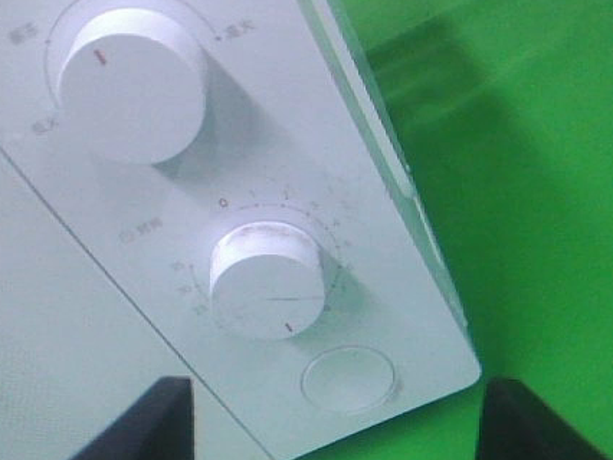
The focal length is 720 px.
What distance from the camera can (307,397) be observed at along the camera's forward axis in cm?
27.3

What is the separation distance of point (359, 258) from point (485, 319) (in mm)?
112

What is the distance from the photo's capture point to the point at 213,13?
0.630ft

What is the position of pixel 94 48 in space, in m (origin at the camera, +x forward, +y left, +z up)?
(0.179, 0.052, 0.044)

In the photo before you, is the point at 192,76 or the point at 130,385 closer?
the point at 192,76

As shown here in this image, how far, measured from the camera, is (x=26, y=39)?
7.62 inches

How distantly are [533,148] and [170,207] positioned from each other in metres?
0.257

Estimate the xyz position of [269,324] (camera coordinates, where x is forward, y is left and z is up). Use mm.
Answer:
(232, 12, -30)

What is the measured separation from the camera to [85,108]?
18.8cm

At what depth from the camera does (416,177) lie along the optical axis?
0.442 metres

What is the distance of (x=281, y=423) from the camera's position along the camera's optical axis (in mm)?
282

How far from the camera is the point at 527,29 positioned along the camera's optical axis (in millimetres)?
525

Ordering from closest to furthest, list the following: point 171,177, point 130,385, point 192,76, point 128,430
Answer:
1. point 128,430
2. point 192,76
3. point 171,177
4. point 130,385

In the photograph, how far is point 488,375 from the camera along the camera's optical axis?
0.299m

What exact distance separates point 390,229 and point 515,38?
0.344m

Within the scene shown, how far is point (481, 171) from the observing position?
0.415 m

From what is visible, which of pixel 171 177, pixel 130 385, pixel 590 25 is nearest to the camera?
pixel 171 177

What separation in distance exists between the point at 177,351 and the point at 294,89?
0.108 m

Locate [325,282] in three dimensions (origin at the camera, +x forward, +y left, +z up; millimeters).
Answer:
(243, -7, -18)

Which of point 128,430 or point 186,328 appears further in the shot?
point 186,328

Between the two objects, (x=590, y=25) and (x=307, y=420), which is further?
(x=590, y=25)

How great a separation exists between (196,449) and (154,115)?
0.500 ft

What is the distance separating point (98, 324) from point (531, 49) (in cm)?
37.5
